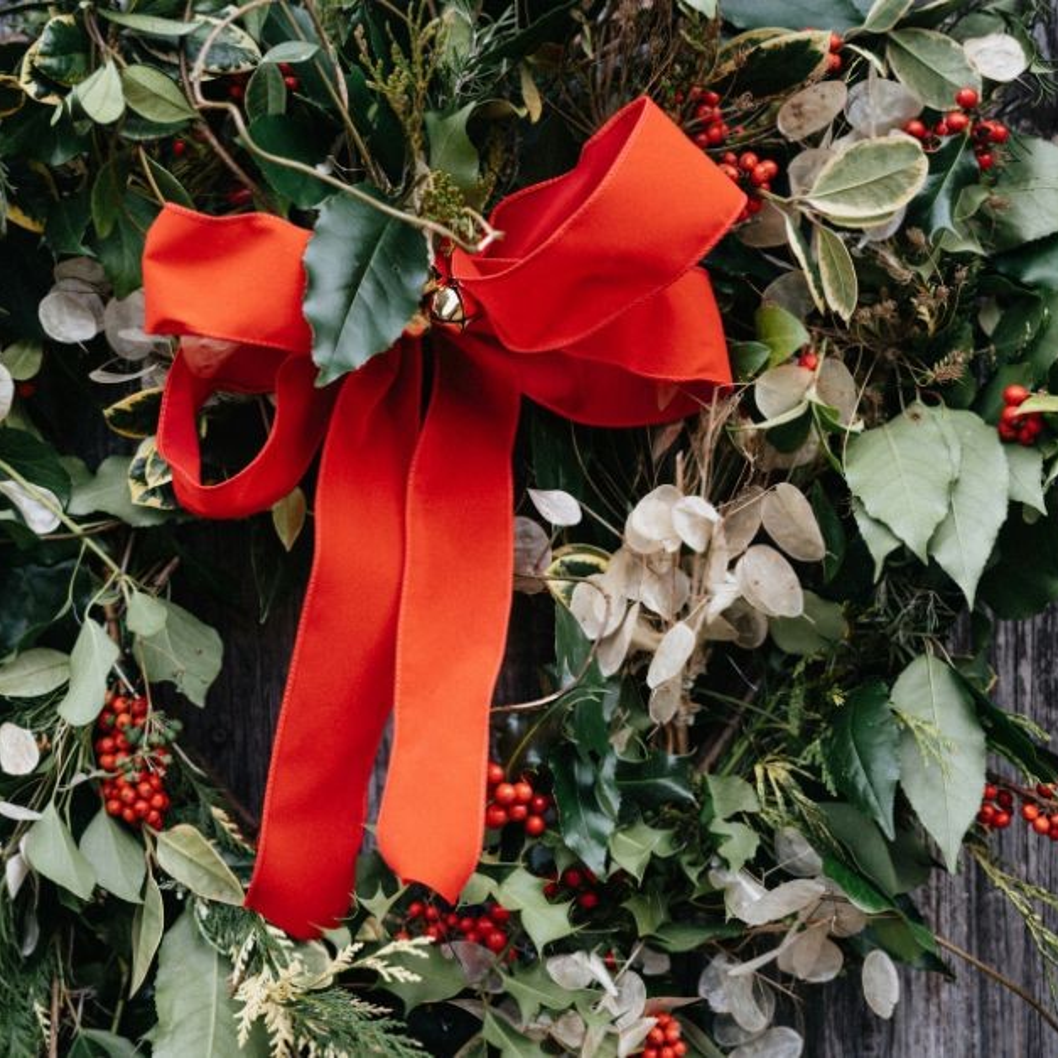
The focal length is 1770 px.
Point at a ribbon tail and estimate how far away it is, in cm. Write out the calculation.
Position in the image: (338, 653)
Edges: (294, 933), (395, 350)
Size in pixels = sqrt((395 - 294)^2 + (933 - 350)^2) = 592 px
Actual size: about 20.6 cm
Depth = focal length * actual size / size in pixels = 1770 * 20.6 / 592 = 61.6 cm
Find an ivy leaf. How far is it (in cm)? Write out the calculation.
Position in the image: (939, 753)
Edges: (925, 655), (955, 873)
Size in pixels = sqrt((955 - 925)^2 + (873 - 655)^2) = 220 px
Actual size: about 7.6 cm
Depth = focal length * actual size / size in pixels = 1770 * 7.6 / 220 = 61.1 cm
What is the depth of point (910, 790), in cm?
61.9
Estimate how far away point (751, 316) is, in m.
0.651
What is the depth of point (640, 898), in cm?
64.6
